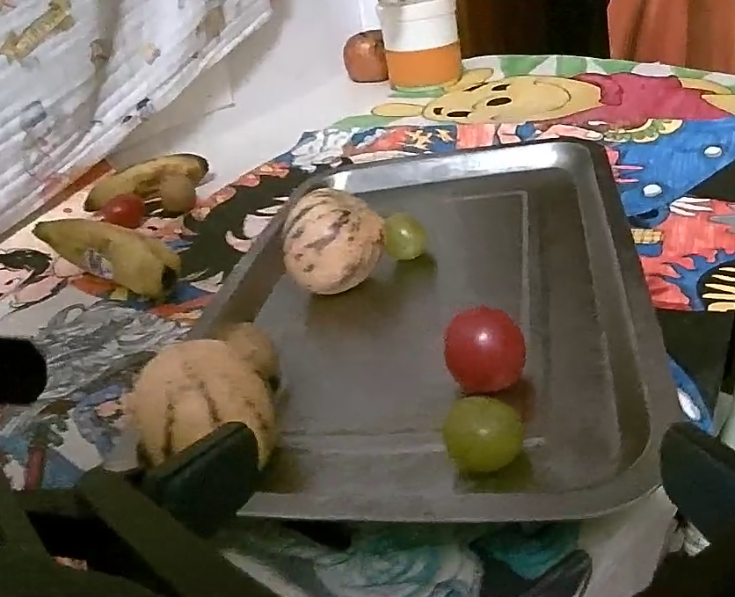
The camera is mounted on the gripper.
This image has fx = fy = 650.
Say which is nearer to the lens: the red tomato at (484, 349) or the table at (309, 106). The red tomato.
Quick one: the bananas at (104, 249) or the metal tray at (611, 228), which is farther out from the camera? The bananas.
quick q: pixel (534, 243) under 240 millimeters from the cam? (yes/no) No.
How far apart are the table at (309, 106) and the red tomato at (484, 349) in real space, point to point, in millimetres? 509 millimeters.
